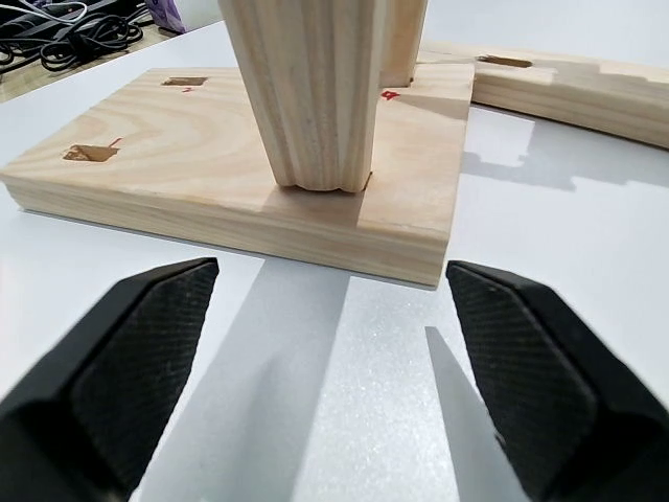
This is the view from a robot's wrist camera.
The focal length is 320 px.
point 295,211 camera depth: 126 millimetres
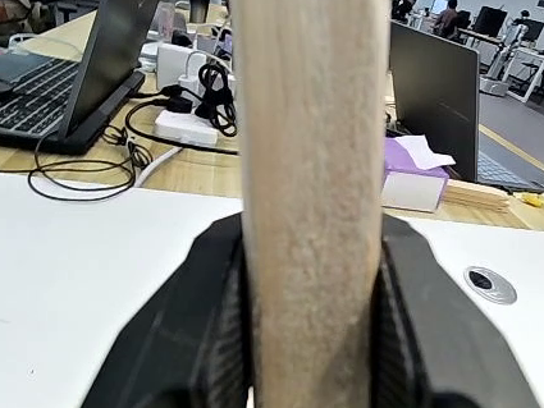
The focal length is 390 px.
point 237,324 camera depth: 68 millimetres
